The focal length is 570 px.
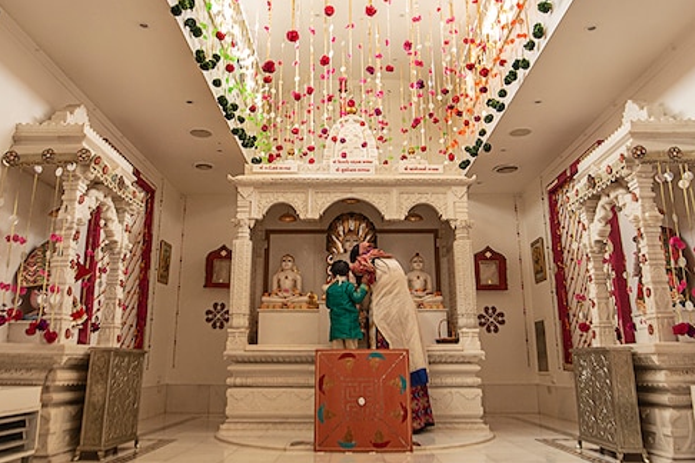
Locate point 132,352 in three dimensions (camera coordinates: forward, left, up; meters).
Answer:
(5.56, 2.02, -1.14)

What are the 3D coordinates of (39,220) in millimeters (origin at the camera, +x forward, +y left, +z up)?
(5912, 3076, 117)

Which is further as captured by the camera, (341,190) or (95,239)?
(341,190)

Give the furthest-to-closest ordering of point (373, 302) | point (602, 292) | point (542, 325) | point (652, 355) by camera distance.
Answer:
1. point (542, 325)
2. point (373, 302)
3. point (602, 292)
4. point (652, 355)

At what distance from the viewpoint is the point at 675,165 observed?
4926mm

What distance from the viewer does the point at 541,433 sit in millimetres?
6316

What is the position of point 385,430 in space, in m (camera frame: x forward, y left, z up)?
(5.13, -0.36, -1.79)

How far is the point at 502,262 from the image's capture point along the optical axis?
9355mm

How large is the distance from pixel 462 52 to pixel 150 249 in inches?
217

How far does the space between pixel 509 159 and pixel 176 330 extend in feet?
19.5

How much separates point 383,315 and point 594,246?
2.36 meters

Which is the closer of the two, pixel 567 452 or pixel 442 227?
pixel 567 452

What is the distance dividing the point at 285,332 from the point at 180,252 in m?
3.40

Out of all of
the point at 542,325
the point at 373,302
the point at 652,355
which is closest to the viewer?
the point at 652,355

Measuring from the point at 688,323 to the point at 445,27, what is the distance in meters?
5.27

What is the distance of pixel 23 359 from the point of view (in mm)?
4882

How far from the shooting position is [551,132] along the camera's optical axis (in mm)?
7394

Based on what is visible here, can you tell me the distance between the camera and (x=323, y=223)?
8.87 metres

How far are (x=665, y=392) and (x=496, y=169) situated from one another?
491cm

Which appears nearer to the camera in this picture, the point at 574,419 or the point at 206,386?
the point at 574,419

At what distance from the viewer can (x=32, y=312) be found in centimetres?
551

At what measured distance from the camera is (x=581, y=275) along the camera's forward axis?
7.26m

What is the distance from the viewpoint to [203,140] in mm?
7925
